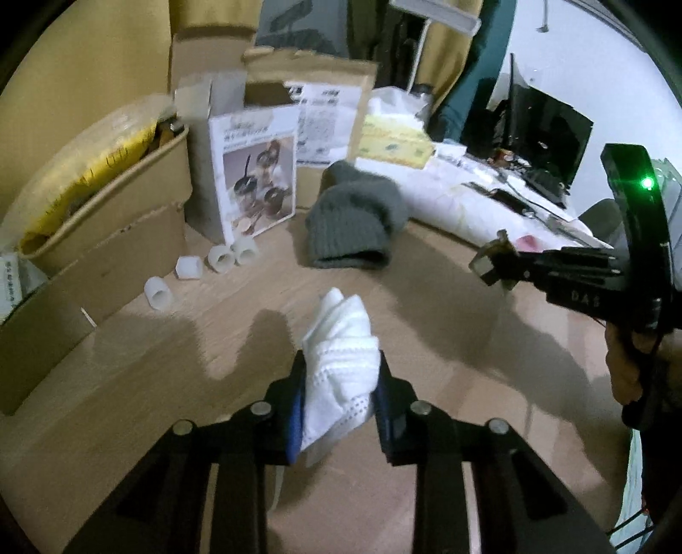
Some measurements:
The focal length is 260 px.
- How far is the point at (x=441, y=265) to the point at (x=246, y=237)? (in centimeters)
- 19.0 cm
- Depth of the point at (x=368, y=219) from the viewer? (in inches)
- 8.9 in
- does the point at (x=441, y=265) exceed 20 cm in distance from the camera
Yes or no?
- yes
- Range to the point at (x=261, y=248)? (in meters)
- 0.237 m
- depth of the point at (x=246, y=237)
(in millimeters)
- 223 mm
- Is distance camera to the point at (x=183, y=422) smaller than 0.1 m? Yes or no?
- yes
